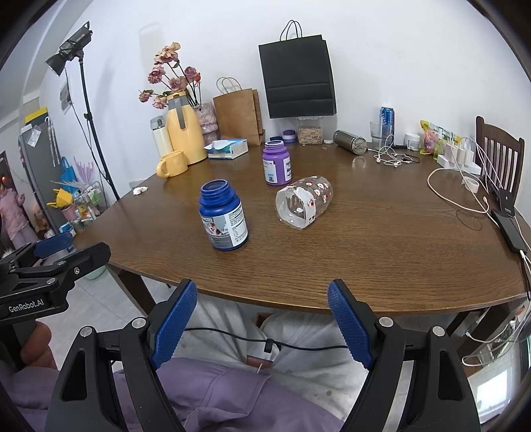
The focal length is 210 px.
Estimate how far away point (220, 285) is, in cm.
25.7
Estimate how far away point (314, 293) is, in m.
0.227
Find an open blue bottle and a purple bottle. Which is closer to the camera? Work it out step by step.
Open blue bottle: pixel (224, 216), depth ≈ 27.6 cm
Purple bottle: pixel (277, 163), depth ≈ 43.8 cm
Compare the depths: 27.6 < 43.8
Answer: open blue bottle
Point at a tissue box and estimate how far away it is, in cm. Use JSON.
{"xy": [227, 149], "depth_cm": 69.8}
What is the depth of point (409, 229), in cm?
28.3
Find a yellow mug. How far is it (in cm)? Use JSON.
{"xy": [173, 163], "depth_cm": 65.9}
